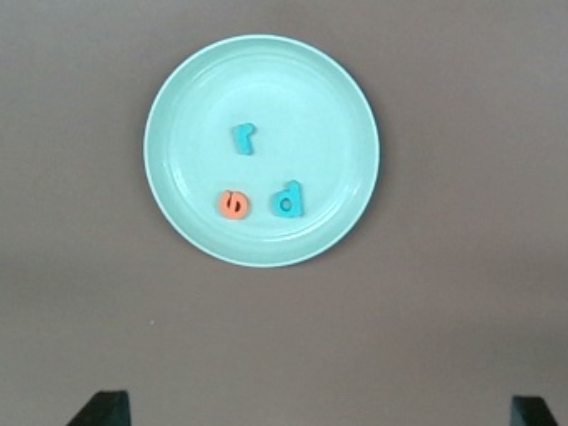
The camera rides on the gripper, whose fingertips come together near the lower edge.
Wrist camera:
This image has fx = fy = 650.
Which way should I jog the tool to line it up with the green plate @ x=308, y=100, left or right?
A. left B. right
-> A.
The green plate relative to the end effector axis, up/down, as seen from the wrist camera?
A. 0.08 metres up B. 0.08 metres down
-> A.
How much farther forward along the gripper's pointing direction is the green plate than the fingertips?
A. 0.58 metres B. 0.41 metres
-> B.
